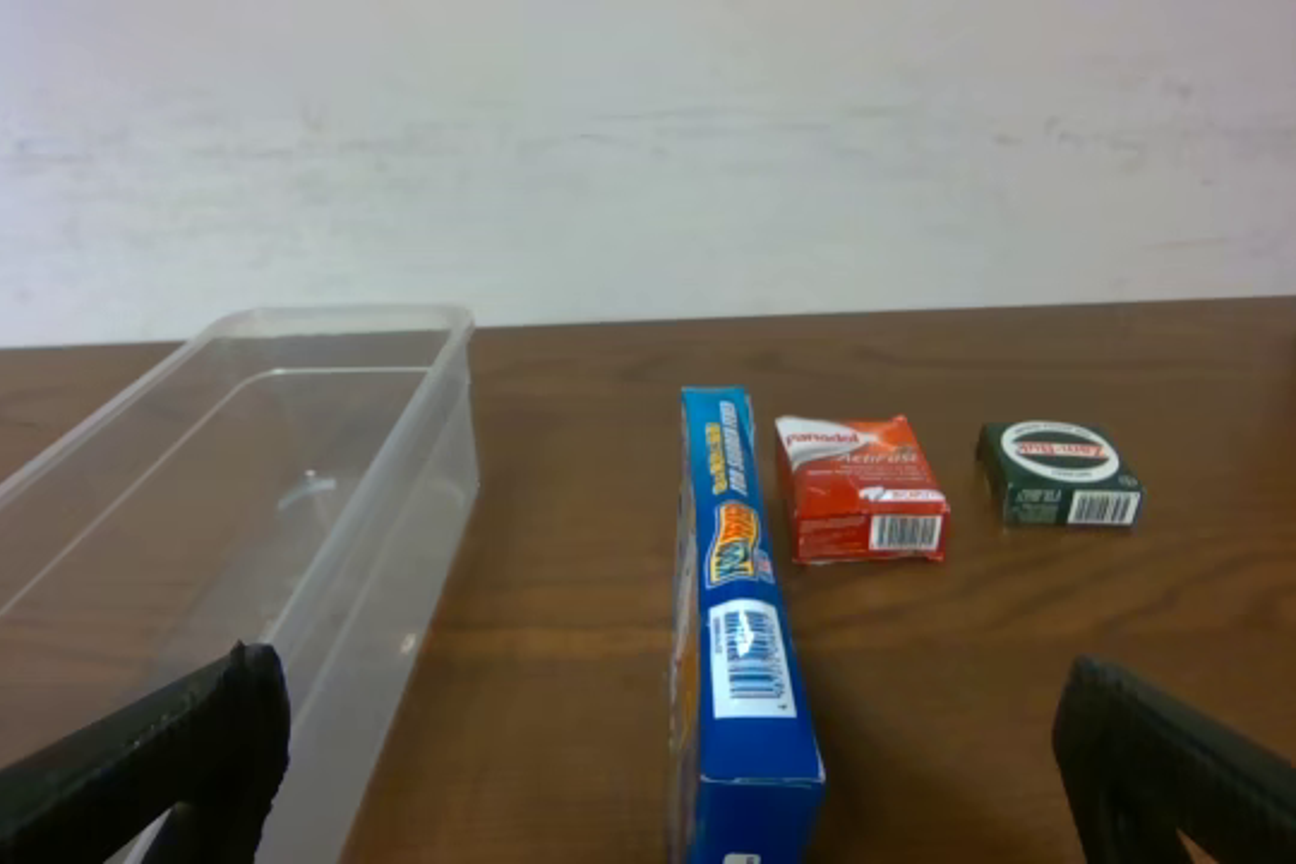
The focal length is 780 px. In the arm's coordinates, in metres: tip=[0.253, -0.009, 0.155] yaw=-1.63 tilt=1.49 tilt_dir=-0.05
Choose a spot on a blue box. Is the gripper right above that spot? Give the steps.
Blue box: pixel (750, 776)
Going straight down, the gripper lands: below the image
Error right in the image ~ 0.012 m
Error up in the image ~ 0.038 m
Image right, in the arm's axes = (cos(yaw), sin(yaw)) = (cos(-1.63), sin(-1.63)) = (-0.059, -0.998)
Image up, in the arm's axes = (-sin(yaw), cos(yaw)) = (0.998, -0.059)
Move = error right * image right + error up * image up = 0.012 * (-0.059, -0.998) + 0.038 * (0.998, -0.059) = (0.037, -0.014) m
Target = tip + move = (0.253, -0.009) + (0.037, -0.014) = (0.290, -0.023) m
Length of the move = sqrt(0.037**2 + (-0.014)**2) = 0.040 m
Lined up (within 0.02 m)? 0.040 >= 0.02, so no
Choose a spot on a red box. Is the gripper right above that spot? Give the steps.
Red box: pixel (865, 502)
Going straight down, the gripper lands: below the image
Error right in the image ~ 0.077 m
Error up in the image ~ 0.225 m
Image right, in the arm's axes = (cos(yaw), sin(yaw)) = (cos(-1.63), sin(-1.63)) = (-0.059, -0.998)
Image up, in the arm's axes = (-sin(yaw), cos(yaw)) = (0.998, -0.059)
Move = error right * image right + error up * image up = 0.077 * (-0.059, -0.998) + 0.225 * (0.998, -0.059) = (0.220, -0.090) m
Target = tip + move = (0.253, -0.009) + (0.220, -0.090) = (0.473, -0.099) m
Length of the move = sqrt(0.220**2 + (-0.090)**2) = 0.238 m
Lined up (within 0.02 m)? 0.238 >= 0.02, so no
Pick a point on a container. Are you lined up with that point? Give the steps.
Container: pixel (241, 512)
Going straight down, the gripper lands: below the image
Error right in the image ~ -0.232 m
Error up in the image ~ 0.256 m
Image right, in the arm's axes = (cos(yaw), sin(yaw)) = (cos(-1.63), sin(-1.63)) = (-0.059, -0.998)
Image up, in the arm's axes = (-sin(yaw), cos(yaw)) = (0.998, -0.059)
Move = error right * image right + error up * image up = -0.232 * (-0.059, -0.998) + 0.256 * (0.998, -0.059) = (0.269, 0.216) m
Target = tip + move = (0.253, -0.009) + (0.269, 0.216) = (0.522, 0.207) m
Length of the move = sqrt(0.269**2 + 0.216**2) = 0.345 m
Lined up (within 0.02 m)? 0.345 >= 0.02, so no
